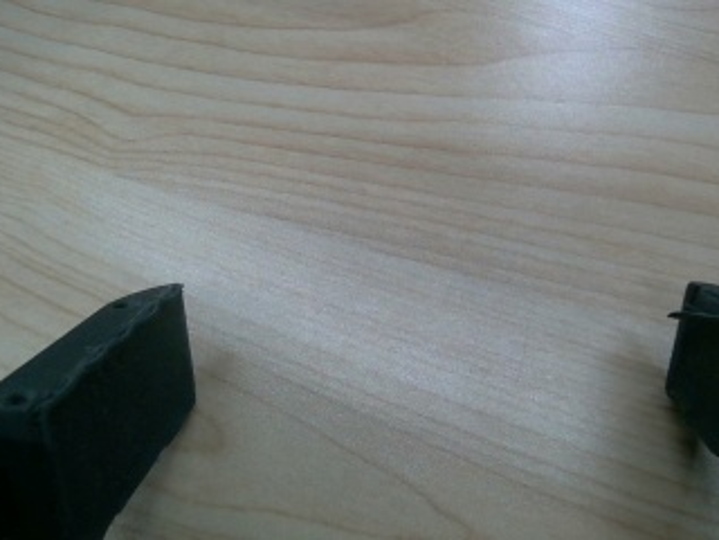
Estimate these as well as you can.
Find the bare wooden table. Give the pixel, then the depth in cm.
419,226, 11.2 cm
